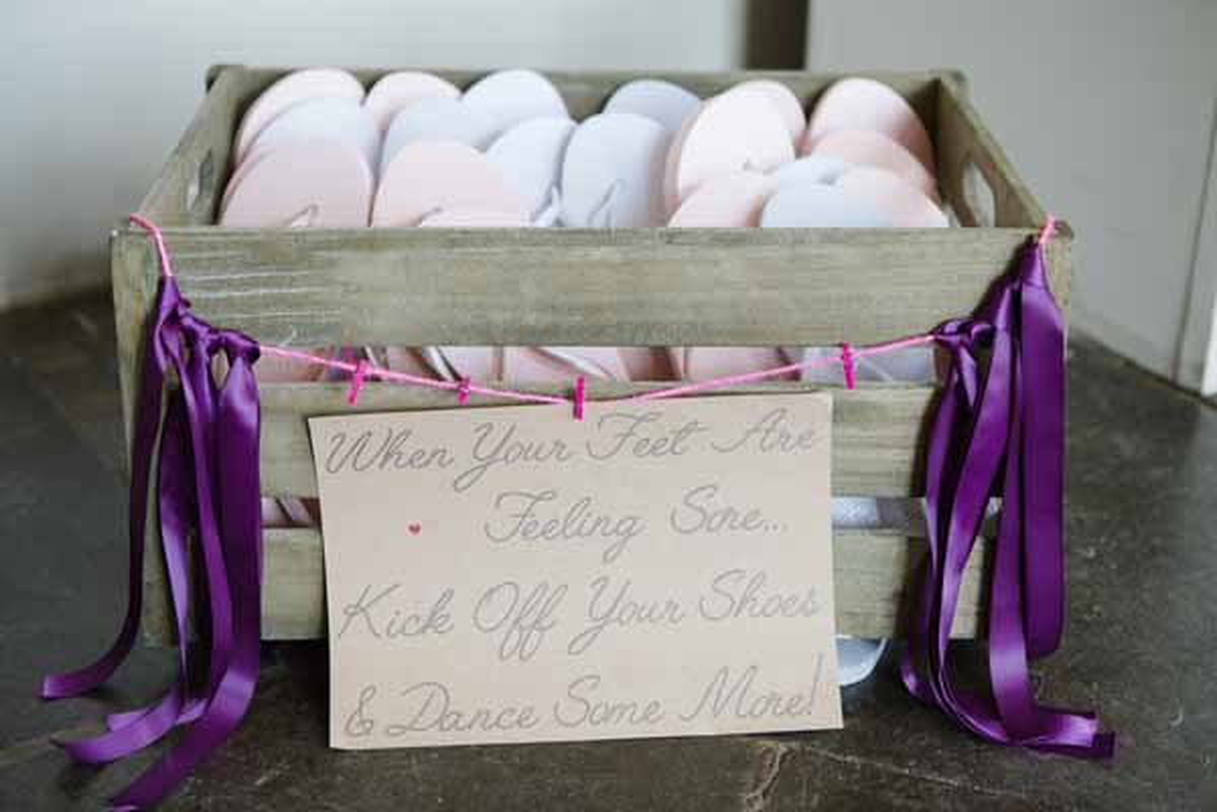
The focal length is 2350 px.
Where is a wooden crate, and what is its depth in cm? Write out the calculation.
Pixel: (591, 311)
Edge pixels: (120, 319), (1061, 303)
Size in pixels = √((1061 - 120)² + (319 - 303)²) = 941 px
Physical size ≈ 49.4 cm
Depth = focal length × physical size / size in pixels = 2350 × 49.4 / 941 = 123.4 cm
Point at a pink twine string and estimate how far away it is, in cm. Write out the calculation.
Pixel: (577, 386)
Edge pixels: (163, 273), (1039, 240)
Size in pixels = √((1039 - 163)² + (273 - 240)²) = 877 px
Physical size ≈ 46.1 cm
Depth = focal length × physical size / size in pixels = 2350 × 46.1 / 877 = 123.5 cm
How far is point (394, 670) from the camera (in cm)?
126.8
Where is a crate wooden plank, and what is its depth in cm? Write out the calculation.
Pixel: (587, 287)
Edge pixels: (124, 287), (1057, 279)
Size in pixels = √((1057 - 124)² + (287 - 279)²) = 933 px
Physical size ≈ 48.8 cm
Depth = focal length × physical size / size in pixels = 2350 × 48.8 / 933 = 122.9 cm
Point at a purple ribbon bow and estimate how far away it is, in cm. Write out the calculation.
Pixel: (222, 549)
Edge pixels: (161, 796), (173, 281)
Size in pixels = √((173 - 161)² + (796 - 281)²) = 515 px
Physical size ≈ 27.4 cm
Depth = focal length × physical size / size in pixels = 2350 × 27.4 / 515 = 125.0 cm
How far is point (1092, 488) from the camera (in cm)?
157.0
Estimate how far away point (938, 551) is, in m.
1.27
